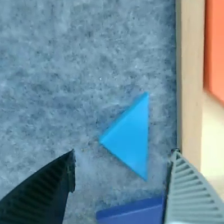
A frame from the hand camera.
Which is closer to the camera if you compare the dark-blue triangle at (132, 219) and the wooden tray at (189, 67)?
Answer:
wooden tray
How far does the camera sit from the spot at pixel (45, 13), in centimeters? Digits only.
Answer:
11.2
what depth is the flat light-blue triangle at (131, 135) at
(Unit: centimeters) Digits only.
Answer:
12.2
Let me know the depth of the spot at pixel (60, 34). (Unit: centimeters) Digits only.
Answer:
11.4
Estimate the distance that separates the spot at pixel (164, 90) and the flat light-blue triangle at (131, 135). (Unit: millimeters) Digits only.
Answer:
27
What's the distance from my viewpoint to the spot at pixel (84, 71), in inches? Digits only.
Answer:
4.7
